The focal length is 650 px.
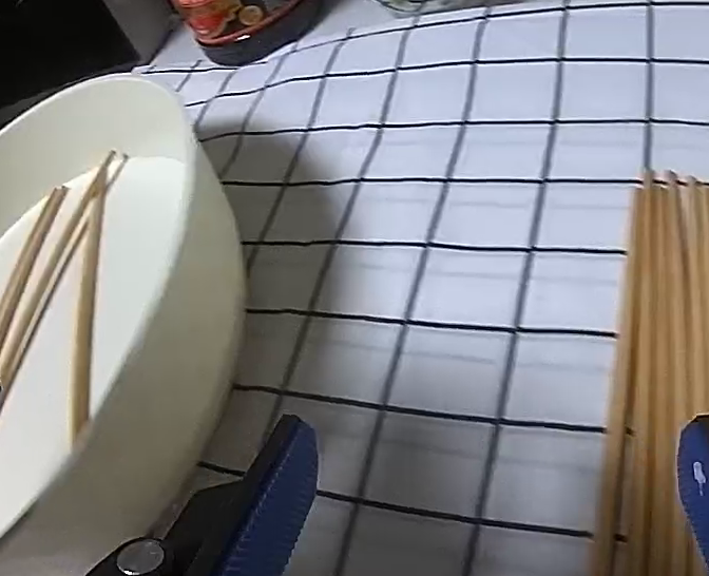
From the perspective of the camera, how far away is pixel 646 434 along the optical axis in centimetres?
20.3

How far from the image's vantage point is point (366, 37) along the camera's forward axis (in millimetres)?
381

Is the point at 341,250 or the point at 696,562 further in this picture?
the point at 341,250

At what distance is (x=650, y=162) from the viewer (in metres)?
0.267

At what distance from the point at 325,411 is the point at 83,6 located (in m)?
0.408

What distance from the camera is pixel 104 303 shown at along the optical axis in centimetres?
32.2

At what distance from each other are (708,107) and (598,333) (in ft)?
0.443

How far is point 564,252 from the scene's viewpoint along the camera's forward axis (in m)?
0.260

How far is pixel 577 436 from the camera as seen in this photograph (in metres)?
0.217

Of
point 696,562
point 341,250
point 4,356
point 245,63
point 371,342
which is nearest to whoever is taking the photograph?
point 696,562

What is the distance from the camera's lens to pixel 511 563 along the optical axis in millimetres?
202

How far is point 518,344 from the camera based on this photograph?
9.71 inches

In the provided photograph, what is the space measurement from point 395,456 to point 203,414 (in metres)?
0.079

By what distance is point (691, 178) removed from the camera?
251mm

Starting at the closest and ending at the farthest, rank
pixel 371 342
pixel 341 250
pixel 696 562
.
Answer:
pixel 696 562 → pixel 371 342 → pixel 341 250

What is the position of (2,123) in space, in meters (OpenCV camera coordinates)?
(-0.389, -0.169, 0.612)

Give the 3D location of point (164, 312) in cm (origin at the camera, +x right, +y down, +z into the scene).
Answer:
(-6.8, 0.9, 22.2)

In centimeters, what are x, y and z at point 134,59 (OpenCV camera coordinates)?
(-19.6, -19.0, 51.2)

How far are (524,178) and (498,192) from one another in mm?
14

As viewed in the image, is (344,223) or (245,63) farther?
(245,63)

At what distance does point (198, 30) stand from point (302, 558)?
1.175 feet

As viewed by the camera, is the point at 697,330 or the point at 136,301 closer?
the point at 697,330

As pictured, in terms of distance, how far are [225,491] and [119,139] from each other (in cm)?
32.7
